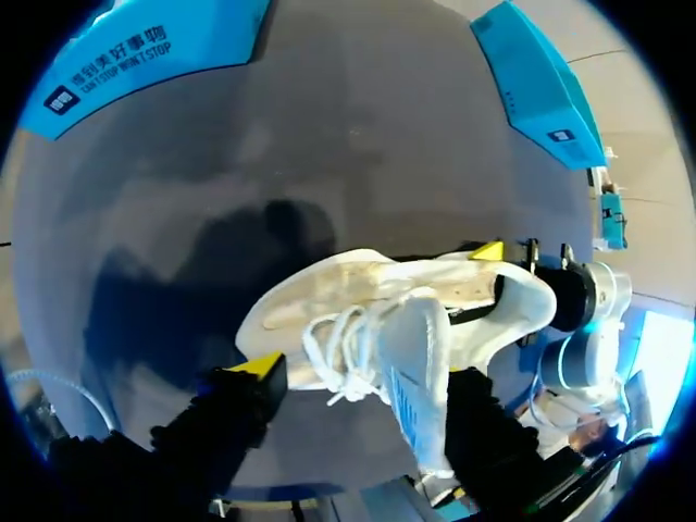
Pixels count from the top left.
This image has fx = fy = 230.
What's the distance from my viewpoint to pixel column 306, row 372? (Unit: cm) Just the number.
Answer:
14
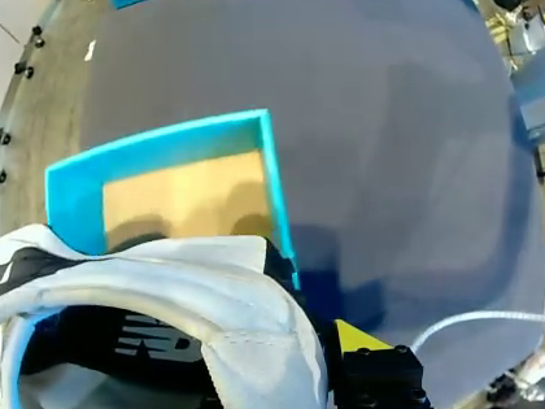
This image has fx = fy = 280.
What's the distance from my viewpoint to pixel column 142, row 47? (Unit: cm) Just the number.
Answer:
43
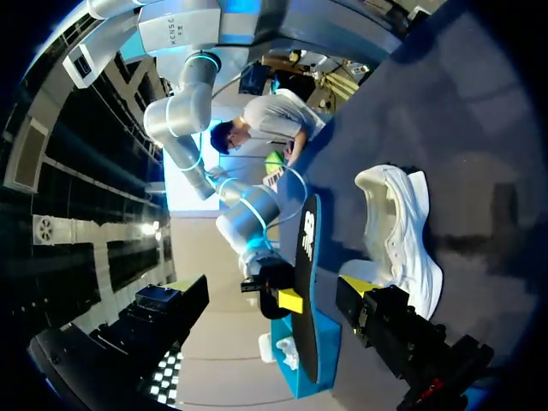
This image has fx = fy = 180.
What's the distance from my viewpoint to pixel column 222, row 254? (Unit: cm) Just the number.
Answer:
239
